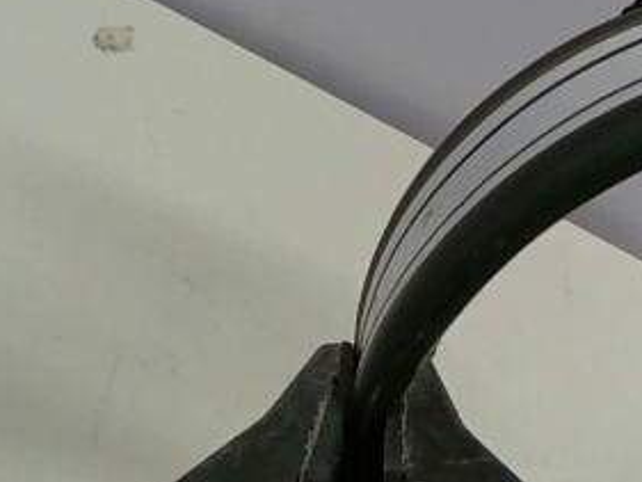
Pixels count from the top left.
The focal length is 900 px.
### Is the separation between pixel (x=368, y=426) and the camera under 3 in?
No.

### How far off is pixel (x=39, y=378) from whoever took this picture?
Approximately 20.1 in.

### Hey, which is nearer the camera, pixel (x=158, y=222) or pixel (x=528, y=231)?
Pixel (x=528, y=231).

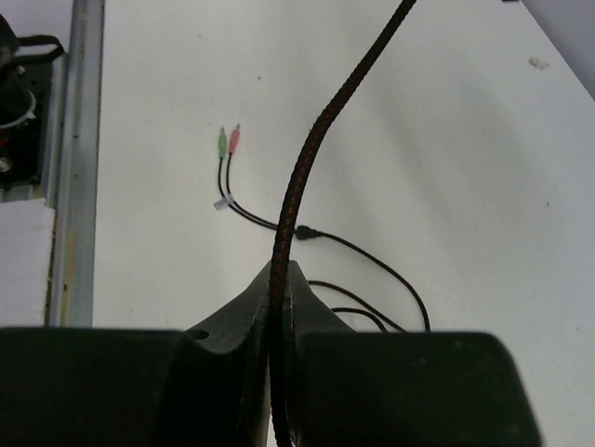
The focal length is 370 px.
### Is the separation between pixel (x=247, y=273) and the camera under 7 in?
No.

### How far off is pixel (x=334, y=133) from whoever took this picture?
Approximately 18.5 in.

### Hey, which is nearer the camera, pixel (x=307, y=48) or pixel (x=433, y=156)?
Pixel (x=433, y=156).

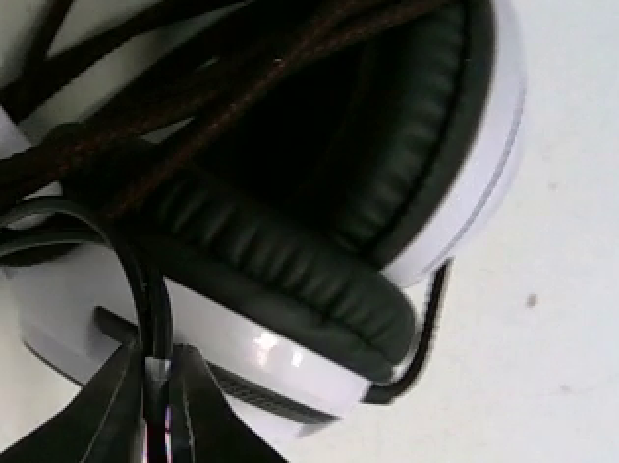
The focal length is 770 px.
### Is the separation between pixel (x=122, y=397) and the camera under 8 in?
Yes.

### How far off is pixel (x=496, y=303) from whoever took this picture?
Approximately 14.2 in.

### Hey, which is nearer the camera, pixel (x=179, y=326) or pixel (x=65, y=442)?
Pixel (x=65, y=442).

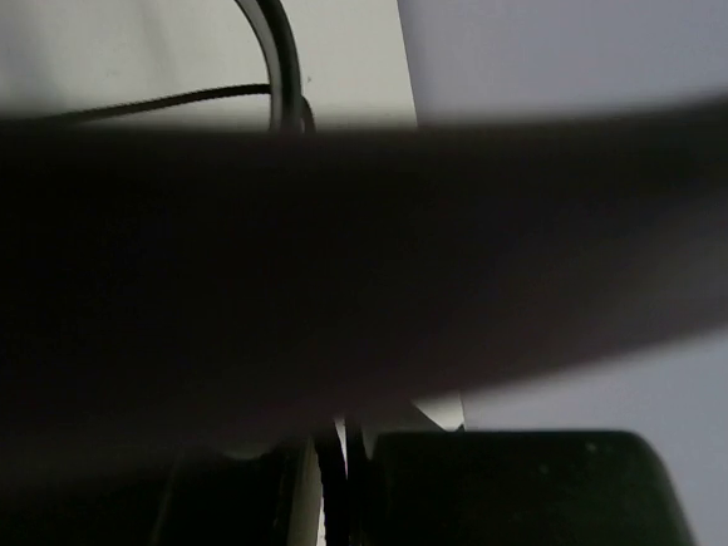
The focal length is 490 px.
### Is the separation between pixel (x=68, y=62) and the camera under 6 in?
No.

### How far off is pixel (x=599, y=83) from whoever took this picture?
Approximately 18.4 in.

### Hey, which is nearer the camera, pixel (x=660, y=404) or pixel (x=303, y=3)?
Pixel (x=303, y=3).

